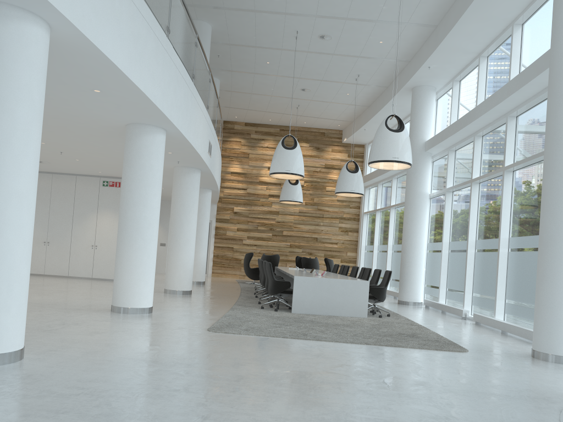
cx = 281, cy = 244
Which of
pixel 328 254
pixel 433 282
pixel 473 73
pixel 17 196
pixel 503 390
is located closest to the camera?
pixel 17 196

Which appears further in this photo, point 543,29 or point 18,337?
point 543,29

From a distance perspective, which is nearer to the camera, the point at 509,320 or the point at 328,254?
the point at 509,320

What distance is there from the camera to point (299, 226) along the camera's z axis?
2089 centimetres

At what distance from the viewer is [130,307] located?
7.87m

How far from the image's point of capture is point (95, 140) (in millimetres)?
9512

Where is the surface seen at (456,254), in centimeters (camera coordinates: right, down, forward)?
(441, 25, 1227)

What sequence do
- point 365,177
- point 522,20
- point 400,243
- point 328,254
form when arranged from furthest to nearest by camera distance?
point 328,254, point 365,177, point 400,243, point 522,20

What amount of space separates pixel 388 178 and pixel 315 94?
4.09 metres

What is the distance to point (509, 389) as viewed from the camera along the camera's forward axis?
4.68 metres

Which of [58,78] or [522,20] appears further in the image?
[522,20]

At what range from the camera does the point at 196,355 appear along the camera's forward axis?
16.9 feet

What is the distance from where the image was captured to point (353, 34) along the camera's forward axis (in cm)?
1207

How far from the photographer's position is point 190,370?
14.8 ft

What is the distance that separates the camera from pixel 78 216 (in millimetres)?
14480

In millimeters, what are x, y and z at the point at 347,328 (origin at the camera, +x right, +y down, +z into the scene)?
(1070, 1359, 7874)

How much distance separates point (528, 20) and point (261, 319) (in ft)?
25.3

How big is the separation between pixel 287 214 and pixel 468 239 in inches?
416

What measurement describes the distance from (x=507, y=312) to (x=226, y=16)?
9.10 meters

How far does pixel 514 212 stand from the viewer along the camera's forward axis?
31.1 feet

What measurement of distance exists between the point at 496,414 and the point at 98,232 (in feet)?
42.4

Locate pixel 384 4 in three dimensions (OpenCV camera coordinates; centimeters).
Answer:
(222, -520, 1056)

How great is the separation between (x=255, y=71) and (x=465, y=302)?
916 centimetres
